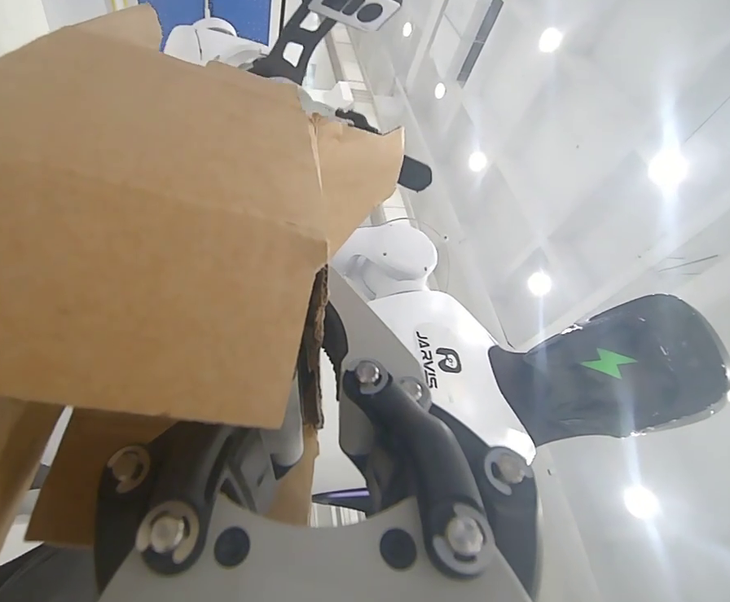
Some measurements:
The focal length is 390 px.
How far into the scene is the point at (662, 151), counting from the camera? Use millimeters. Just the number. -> 3679
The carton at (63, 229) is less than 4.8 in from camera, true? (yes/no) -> Yes.
